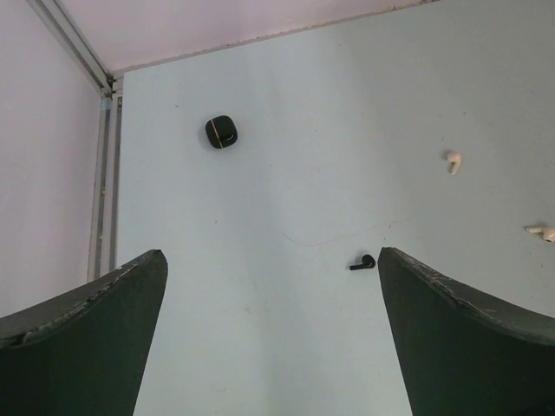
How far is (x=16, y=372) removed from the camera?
0.065 metres

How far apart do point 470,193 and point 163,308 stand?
420mm

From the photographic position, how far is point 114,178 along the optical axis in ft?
1.905

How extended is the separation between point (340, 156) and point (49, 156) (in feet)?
1.342

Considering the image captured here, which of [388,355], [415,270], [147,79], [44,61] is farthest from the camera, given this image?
[147,79]

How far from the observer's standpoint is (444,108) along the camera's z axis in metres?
0.547

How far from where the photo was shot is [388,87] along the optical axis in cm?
57.8

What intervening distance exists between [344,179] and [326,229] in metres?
0.078

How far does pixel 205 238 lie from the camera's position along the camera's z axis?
0.503 meters

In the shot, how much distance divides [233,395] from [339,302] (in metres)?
0.159

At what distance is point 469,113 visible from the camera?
53.9 cm

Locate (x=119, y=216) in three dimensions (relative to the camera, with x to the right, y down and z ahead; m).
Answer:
(-0.229, 0.012, 0.537)

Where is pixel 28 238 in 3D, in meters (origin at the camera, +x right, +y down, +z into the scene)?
(-0.302, 0.037, 0.447)

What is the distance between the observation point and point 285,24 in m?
0.662

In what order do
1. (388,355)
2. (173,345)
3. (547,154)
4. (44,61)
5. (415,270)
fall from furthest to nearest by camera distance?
(44,61), (547,154), (173,345), (388,355), (415,270)

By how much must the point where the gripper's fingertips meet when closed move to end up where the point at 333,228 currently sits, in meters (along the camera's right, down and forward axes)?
(0.075, 0.007, 0.337)

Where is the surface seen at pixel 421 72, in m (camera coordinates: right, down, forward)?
(0.224, -0.212, 0.583)

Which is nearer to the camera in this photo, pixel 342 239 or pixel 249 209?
pixel 342 239

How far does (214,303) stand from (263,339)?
0.247 feet

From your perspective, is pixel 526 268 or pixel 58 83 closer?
pixel 526 268

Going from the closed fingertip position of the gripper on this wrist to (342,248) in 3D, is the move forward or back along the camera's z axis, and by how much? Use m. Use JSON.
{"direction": "forward", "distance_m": 0.324}

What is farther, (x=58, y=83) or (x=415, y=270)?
(x=58, y=83)

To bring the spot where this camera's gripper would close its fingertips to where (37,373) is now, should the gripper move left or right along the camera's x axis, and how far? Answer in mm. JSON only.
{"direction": "left", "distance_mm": 44}

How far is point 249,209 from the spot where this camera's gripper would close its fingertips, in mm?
368

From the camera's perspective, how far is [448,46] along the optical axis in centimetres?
60.0

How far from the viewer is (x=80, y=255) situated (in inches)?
21.42

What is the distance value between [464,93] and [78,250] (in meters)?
0.616
